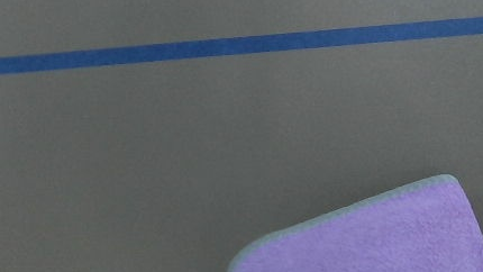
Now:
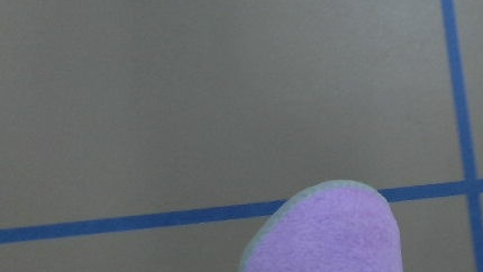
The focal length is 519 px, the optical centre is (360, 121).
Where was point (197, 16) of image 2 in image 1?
out of view
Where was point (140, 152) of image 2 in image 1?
out of view
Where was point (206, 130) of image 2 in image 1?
out of view
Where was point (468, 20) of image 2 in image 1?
out of view
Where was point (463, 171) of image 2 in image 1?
out of view
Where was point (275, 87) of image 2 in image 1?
out of view
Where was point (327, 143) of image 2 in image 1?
out of view
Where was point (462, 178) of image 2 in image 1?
out of view
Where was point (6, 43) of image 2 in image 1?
out of view
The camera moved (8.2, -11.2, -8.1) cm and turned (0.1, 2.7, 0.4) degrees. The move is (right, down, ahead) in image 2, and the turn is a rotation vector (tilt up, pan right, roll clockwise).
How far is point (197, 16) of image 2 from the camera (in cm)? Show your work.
Match in image 1: out of view, so can't triangulate
Estimated depth ≈ 40.7 cm
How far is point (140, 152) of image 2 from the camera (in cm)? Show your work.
Match in image 1: out of view, so can't triangulate
Estimated depth ≈ 38.4 cm
